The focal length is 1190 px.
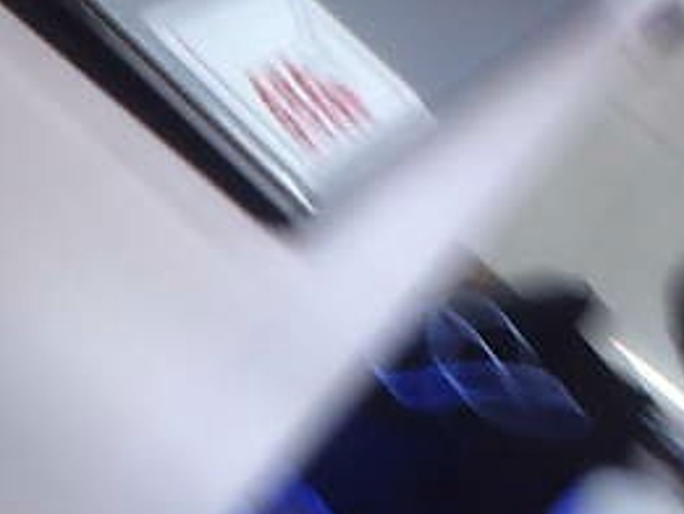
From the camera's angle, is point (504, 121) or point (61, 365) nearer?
point (61, 365)

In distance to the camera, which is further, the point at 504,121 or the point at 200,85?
the point at 504,121

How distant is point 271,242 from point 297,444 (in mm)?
86

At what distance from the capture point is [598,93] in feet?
2.01

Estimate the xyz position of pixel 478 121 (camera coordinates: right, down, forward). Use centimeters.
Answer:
(6.2, -6.2, 55.1)

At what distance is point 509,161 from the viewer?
1.781 ft

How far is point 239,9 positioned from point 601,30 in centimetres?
25.2

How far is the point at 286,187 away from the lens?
1.449ft

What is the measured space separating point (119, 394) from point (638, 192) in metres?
1.68

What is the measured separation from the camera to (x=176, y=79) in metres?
0.45

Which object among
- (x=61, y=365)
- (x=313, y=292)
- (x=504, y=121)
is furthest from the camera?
(x=504, y=121)

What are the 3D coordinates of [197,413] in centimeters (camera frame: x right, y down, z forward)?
(-4.6, 5.0, 37.6)

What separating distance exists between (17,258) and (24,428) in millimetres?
63

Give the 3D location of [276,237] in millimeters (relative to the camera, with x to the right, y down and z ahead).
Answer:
(-24, -7, 444)

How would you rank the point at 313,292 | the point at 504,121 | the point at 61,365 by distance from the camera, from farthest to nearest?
the point at 504,121, the point at 313,292, the point at 61,365

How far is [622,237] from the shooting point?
1.86m

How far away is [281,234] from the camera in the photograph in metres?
0.45

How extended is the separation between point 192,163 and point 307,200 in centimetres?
4.6

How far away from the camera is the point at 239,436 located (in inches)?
14.89

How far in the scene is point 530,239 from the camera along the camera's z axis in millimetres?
1748

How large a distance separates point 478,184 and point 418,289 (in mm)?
81

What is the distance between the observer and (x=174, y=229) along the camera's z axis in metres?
0.42
